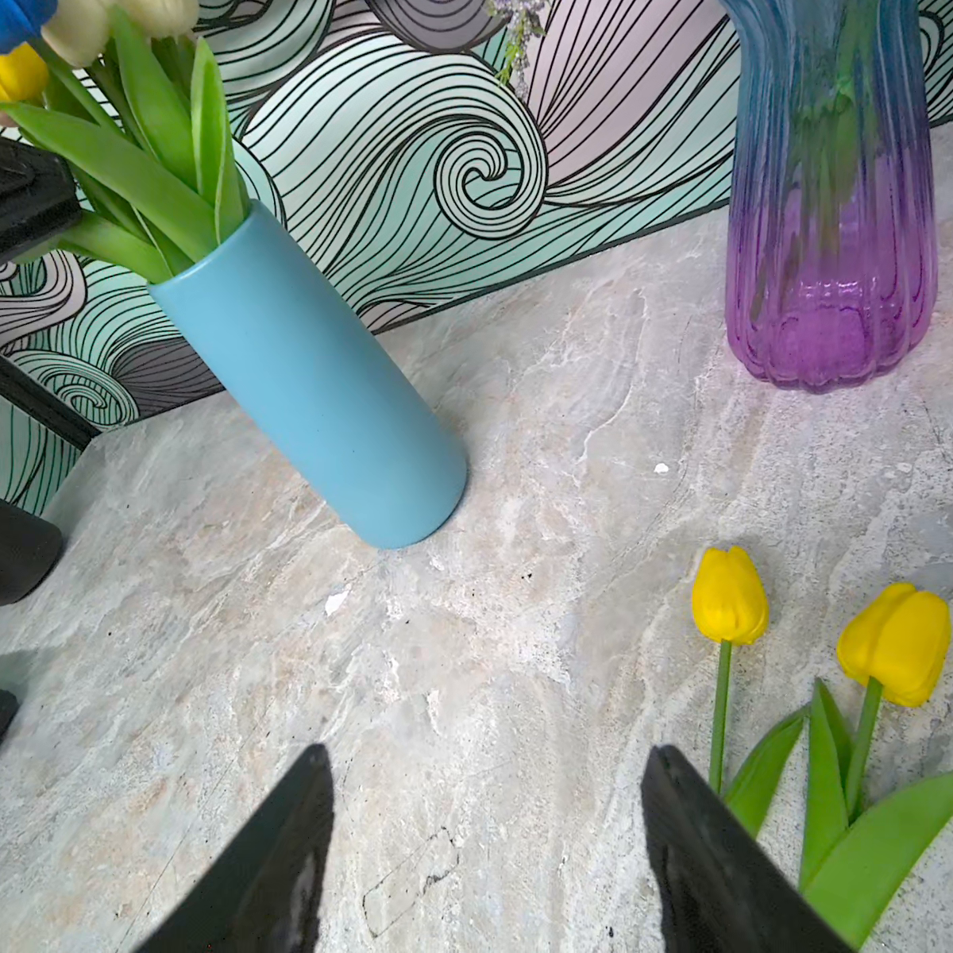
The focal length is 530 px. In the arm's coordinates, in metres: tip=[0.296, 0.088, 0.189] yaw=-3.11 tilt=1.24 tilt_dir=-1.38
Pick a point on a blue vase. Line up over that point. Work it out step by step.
Blue vase: pixel (279, 335)
Where the gripper would land: (672, 903)
Gap right in the picture ≈ -0.124 m
Gap up in the picture ≈ 0.214 m
Picture right, in the arm's axes = (cos(yaw), sin(yaw)) = (cos(-3.11), sin(-3.11)) = (-1.000, -0.032)
Picture up, in the arm's axes = (-sin(yaw), cos(yaw)) = (0.032, -1.000)
Move = gap right × picture right + gap up × picture up = -0.124 × (-1.000, -0.032) + 0.214 × (0.032, -1.000) = (0.131, -0.210) m
New position = tip + move = (0.296, 0.088) + (0.131, -0.210) = (0.427, -0.122) m
Length of the move = √(0.131² + (-0.210)²) = 0.248 m
Lined up before moving (within 0.02 m)? 0.248 ≥ 0.02, so no
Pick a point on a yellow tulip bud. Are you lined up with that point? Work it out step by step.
Yellow tulip bud: pixel (893, 646)
Where the gripper would land: (672, 903)
Gap right in the picture ≈ 0.109 m
Gap up in the picture ≈ 0.072 m
Picture right, in the arm's axes = (cos(yaw), sin(yaw)) = (cos(-3.11), sin(-3.11)) = (-1.000, -0.032)
Picture up, in the arm's axes = (-sin(yaw), cos(yaw)) = (0.032, -1.000)
Move = gap right × picture right + gap up × picture up = 0.109 × (-1.000, -0.032) + 0.072 × (0.032, -1.000) = (-0.107, -0.075) m
New position = tip + move = (0.296, 0.088) + (-0.107, -0.075) = (0.189, 0.013) m
Length of the move = √((-0.107)² + (-0.075)²) = 0.131 m
Lined up (within 0.02 m)? 0.131 ≥ 0.02, so no
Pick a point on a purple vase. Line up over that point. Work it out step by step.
Purple vase: pixel (835, 240)
Where the gripper would land: (672, 903)
Gap right in the picture ≈ 0.149 m
Gap up in the picture ≈ 0.230 m
Picture right, in the arm's axes = (cos(yaw), sin(yaw)) = (cos(-3.11), sin(-3.11)) = (-1.000, -0.032)
Picture up, in the arm's axes = (-sin(yaw), cos(yaw)) = (0.032, -1.000)
Move = gap right × picture right + gap up × picture up = 0.149 × (-1.000, -0.032) + 0.230 × (0.032, -1.000) = (-0.142, -0.235) m
New position = tip + move = (0.296, 0.088) + (-0.142, -0.235) = (0.154, -0.147) m
Length of the move = √((-0.142)² + (-0.235)²) = 0.275 m
Lined up before moving (within 0.02 m)? 0.275 ≥ 0.02, so no
